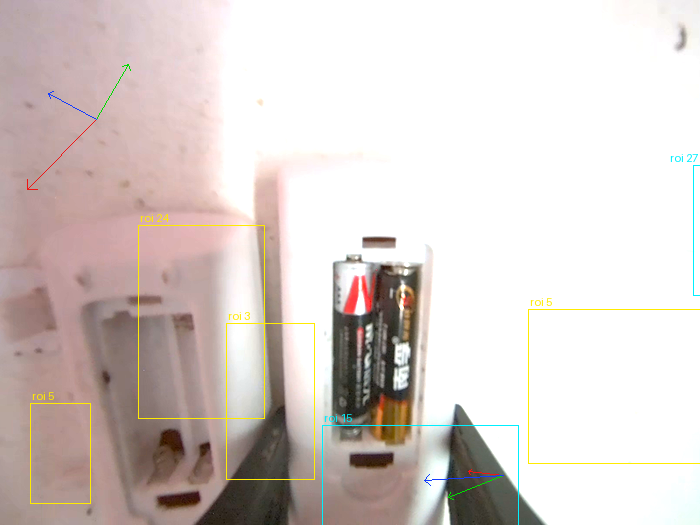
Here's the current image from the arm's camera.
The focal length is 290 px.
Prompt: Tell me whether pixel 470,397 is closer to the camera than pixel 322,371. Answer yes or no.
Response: No.

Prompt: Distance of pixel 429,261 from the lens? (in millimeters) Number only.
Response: 70

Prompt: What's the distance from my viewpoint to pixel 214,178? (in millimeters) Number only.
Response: 89

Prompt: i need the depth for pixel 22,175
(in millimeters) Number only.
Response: 87

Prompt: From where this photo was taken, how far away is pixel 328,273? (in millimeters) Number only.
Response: 72

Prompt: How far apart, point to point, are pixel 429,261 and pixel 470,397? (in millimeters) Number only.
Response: 64

